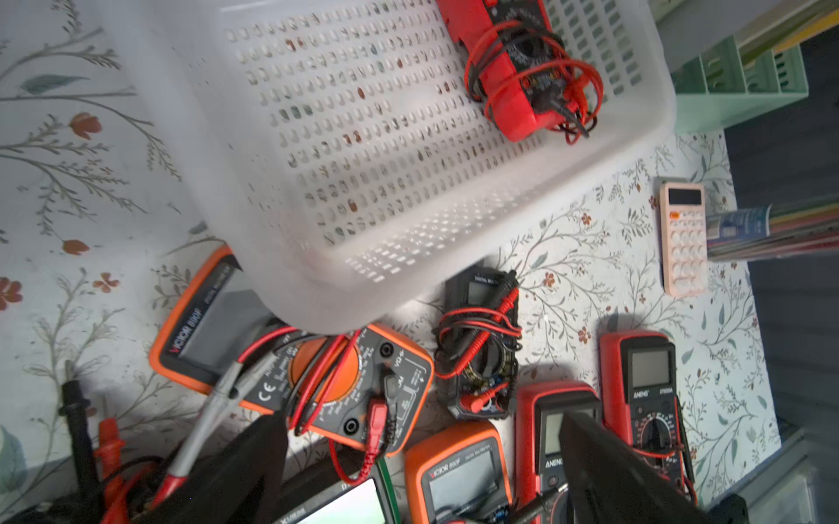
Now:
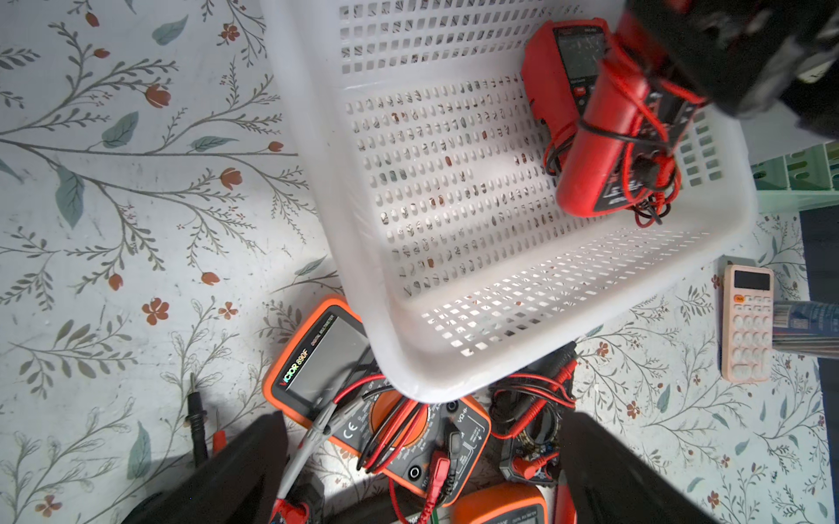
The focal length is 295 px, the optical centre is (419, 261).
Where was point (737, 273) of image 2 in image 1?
[671, 190]
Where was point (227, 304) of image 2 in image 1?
[104, 275]
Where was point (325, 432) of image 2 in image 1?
[232, 396]
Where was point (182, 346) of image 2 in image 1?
[48, 331]
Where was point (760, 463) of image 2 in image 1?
[705, 368]
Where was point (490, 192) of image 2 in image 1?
[413, 125]
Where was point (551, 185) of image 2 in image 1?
[479, 114]
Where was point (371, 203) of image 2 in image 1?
[272, 145]
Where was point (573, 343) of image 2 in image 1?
[514, 273]
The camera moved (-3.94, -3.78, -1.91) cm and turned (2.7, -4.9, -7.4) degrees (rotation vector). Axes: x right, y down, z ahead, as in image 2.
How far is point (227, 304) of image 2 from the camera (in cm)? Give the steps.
Match in image 1: (104, 275)
Lens distortion: small
Without the rotation = (104, 275) rotated by (-2.7, 4.9, 7.4) degrees = (153, 251)
Shift in x = 153 - 227 = -74 px
Pixels from centre = 153 - 419 = -266 px
Depth = (focal length · move right - pixels from centre · move ahead) / shift = (295 · (-3.94) - (-266) · (-1.91)) / (-74) = (-1162.3 - 508.06) / (-74) = -1670.36 / (-74) = 22.6 cm
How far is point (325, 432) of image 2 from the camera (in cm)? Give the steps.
Match in image 1: (232, 396)
Lens distortion: small, but non-square pixels can throw off triangulation
Depth ≈ 19.1 cm
